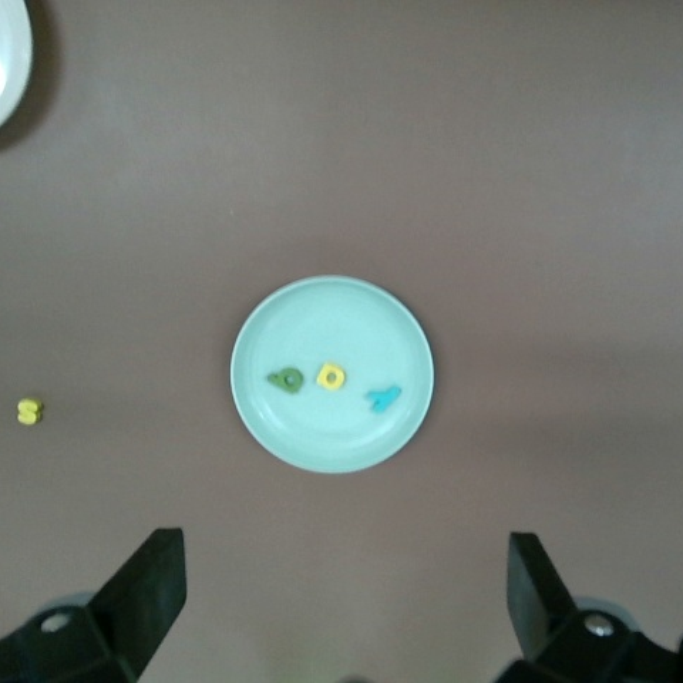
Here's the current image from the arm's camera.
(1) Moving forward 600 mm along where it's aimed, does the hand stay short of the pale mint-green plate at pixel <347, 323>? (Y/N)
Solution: N
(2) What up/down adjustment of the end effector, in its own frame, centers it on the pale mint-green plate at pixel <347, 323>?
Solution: up 35 mm
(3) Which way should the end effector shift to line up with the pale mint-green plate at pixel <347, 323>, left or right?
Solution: left
